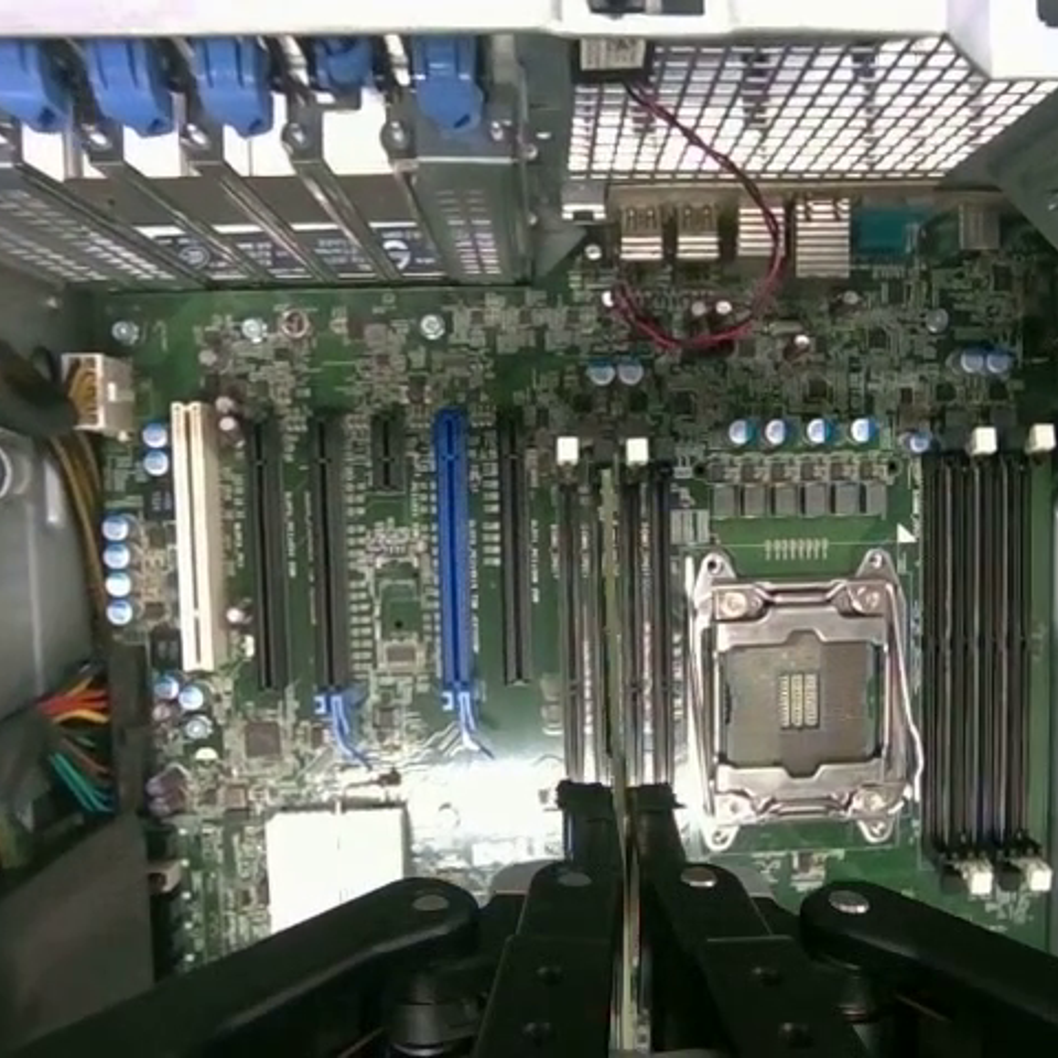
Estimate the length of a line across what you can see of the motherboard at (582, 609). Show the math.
Actual size ≈ 31.7 cm
Opposite edges: (111, 623), (1047, 596)
Apparent size = √((1047 − 111)² + (623 − 596)²) = 936 px
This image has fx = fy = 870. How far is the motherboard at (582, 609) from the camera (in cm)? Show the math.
Distance = focal length × actual size ÷ apparent size = 870 × 31.7 ÷ 936 = 29.5 cm
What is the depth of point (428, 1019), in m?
0.09
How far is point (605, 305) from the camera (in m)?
0.29
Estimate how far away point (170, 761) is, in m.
0.29
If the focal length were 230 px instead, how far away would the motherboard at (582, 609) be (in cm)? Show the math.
Distance = focal length × actual size ÷ apparent size = 230 × 31.7 ÷ 936 = 7.8 cm
